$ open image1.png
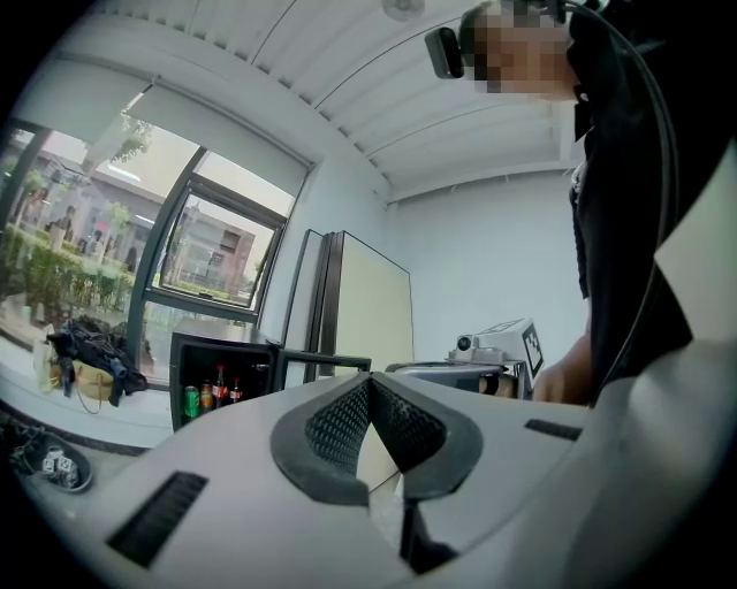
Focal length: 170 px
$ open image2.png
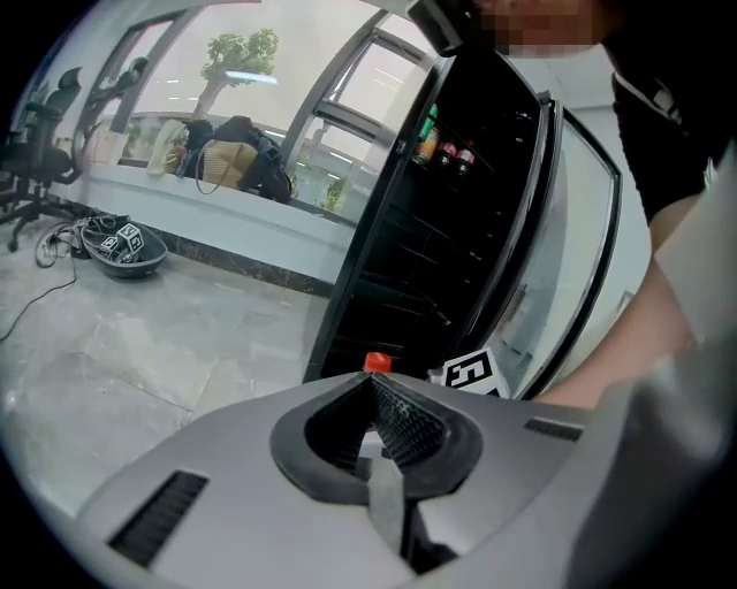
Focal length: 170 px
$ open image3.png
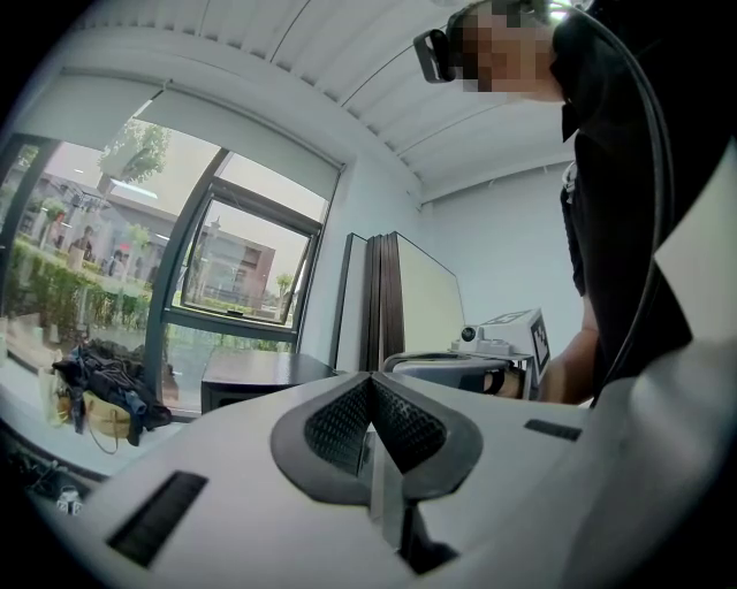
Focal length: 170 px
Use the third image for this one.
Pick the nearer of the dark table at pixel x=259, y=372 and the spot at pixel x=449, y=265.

the dark table at pixel x=259, y=372

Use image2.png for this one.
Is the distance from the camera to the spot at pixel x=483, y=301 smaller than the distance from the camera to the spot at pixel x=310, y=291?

yep

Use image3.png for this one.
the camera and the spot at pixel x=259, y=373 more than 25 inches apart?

nope

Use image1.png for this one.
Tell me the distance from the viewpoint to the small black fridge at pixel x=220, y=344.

18.0 inches

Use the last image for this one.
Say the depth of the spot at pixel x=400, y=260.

36.6 inches

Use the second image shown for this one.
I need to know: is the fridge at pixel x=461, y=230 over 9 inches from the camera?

yep

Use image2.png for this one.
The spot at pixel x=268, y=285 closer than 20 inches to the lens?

nope

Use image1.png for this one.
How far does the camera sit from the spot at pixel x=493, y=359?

6.1 inches

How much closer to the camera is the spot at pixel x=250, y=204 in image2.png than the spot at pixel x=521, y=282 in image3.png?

18.6 inches

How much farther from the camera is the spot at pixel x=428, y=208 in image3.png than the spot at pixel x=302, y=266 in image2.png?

41.5 inches

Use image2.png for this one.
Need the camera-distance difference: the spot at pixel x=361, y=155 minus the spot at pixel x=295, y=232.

7.6 inches

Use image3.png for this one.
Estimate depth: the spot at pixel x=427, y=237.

71.2 inches

